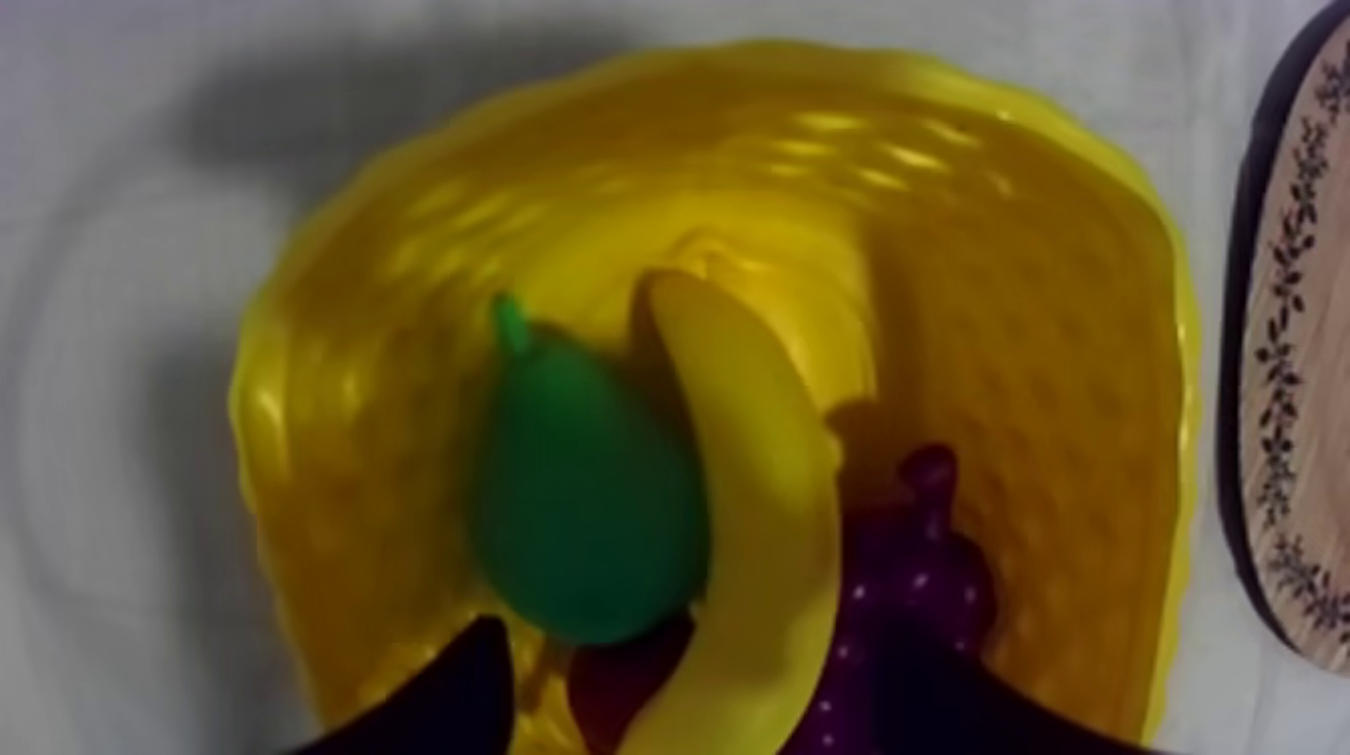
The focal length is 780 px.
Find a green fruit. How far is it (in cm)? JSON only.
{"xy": [587, 509], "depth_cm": 19.2}
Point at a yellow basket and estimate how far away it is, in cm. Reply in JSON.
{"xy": [882, 282], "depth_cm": 21.3}
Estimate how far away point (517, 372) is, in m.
0.202
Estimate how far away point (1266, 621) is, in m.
0.247
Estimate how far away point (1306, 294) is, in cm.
20.8
